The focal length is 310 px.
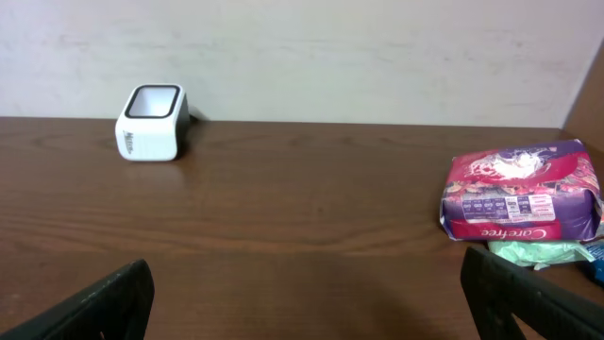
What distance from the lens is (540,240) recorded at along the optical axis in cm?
29.0

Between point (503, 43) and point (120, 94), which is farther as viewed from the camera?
point (120, 94)

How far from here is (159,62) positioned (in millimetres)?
542

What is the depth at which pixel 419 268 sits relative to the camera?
0.31 m

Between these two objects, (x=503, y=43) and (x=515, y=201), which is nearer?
(x=515, y=201)

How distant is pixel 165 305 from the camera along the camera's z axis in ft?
0.88

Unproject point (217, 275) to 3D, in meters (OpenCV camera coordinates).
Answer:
(-0.079, 0.103, 0.296)

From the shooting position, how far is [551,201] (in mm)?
272

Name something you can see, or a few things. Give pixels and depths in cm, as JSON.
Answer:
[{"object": "pink packet", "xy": [519, 192], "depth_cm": 29.0}, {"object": "pale green packet", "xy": [533, 252], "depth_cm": 29.7}]

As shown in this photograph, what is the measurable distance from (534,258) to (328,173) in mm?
259

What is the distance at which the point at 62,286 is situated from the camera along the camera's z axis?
0.28 m

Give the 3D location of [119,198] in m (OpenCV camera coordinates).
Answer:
(-0.232, 0.039, 0.392)

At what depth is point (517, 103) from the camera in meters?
0.59

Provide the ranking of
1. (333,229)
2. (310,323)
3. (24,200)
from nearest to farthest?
1. (310,323)
2. (333,229)
3. (24,200)

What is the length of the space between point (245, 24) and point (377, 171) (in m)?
0.32

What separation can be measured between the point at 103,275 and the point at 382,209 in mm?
314

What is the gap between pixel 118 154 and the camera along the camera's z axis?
0.49 metres

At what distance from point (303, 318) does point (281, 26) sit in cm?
44.5
